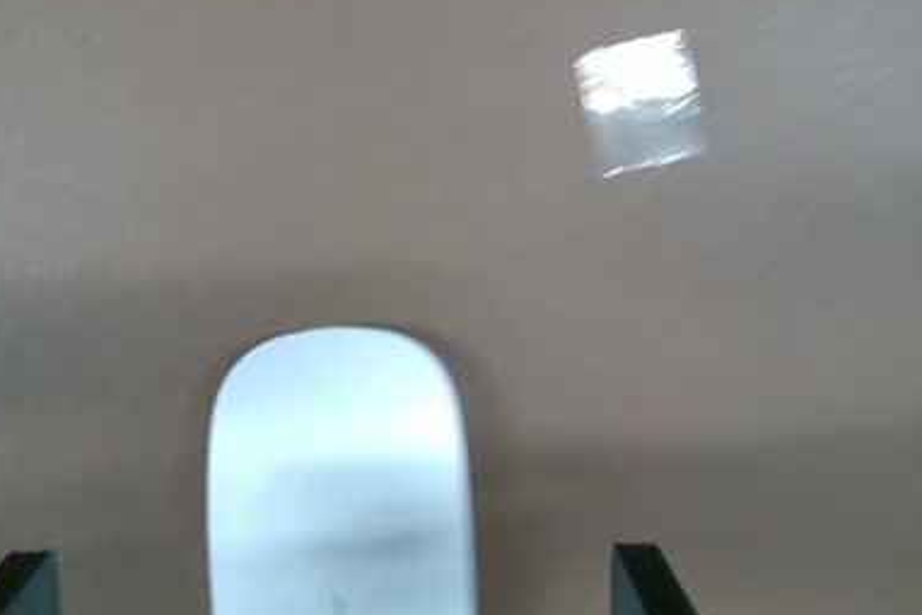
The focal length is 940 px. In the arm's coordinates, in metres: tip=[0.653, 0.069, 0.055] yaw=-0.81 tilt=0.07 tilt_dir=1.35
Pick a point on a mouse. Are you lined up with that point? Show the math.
Mouse: at (339, 469)
Where the gripper would land: (364, 475)
Error right in the image ≈ -0.006 m
Error up in the image ≈ 0.001 m
Image right, in the arm's axes = (cos(yaw), sin(yaw)) = (cos(-0.81), sin(-0.81)) = (0.689, -0.724)
Image up, in the arm's axes = (-sin(yaw), cos(yaw)) = (0.724, 0.689)
Move = error right * image right + error up * image up = -0.006 * (0.689, -0.724) + 0.001 * (0.724, 0.689) = (-0.003, 0.005) m
New position = tip + move = (0.653, 0.069) + (-0.003, 0.005) = (0.650, 0.074) m
Length of the move = sqrt((-0.003)^2 + 0.005^2) = 0.006 m
Lined up (within 0.02 m)? 0.006 < 0.02, so yes
